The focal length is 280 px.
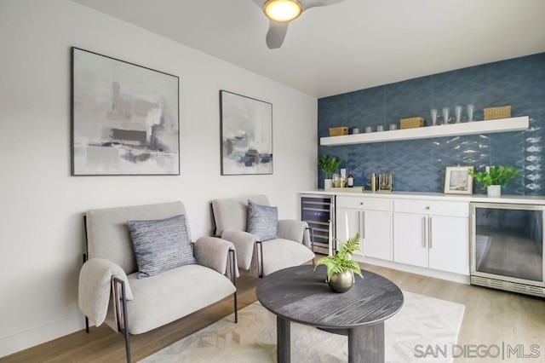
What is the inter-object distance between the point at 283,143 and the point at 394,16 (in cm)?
221

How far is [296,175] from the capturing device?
4504mm

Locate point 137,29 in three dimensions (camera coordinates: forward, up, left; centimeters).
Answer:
(255, 136, 121)

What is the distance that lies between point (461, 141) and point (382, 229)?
58.7 inches

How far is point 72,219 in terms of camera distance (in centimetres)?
219

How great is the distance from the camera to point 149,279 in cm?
199

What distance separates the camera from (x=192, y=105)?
9.83 ft

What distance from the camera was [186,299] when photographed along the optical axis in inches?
74.9

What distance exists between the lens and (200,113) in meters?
3.07

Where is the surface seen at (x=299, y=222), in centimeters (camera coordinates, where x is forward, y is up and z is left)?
(333, -48, -31)

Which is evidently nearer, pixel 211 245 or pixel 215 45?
pixel 211 245

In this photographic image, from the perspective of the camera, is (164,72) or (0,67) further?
(164,72)

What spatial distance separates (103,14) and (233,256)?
2.25 metres

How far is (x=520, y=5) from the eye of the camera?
2.24m

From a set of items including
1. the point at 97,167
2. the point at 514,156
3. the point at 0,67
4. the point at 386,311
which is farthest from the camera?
the point at 514,156

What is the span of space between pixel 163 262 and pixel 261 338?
3.06 ft

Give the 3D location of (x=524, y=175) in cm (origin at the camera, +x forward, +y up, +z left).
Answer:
(321, 6, -284)

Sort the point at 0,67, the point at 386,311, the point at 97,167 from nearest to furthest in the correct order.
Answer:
the point at 386,311 < the point at 0,67 < the point at 97,167

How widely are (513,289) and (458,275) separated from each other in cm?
48

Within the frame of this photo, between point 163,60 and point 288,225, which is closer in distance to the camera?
point 163,60

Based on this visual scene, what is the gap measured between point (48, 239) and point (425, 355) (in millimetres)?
2758

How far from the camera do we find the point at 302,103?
4633 mm

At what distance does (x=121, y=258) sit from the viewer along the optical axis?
7.13 feet
